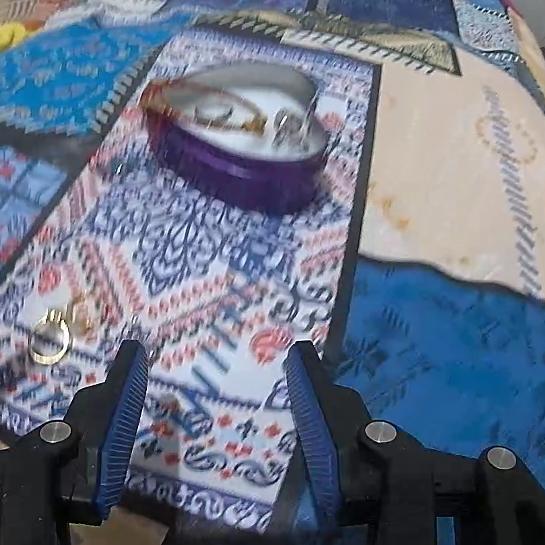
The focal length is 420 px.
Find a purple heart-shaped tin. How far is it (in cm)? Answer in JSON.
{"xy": [239, 186], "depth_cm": 19.8}
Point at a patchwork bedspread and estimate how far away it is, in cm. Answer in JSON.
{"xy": [461, 331], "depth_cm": 15.1}
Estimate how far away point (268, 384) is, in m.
0.145
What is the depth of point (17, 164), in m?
0.246
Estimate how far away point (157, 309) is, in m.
0.174
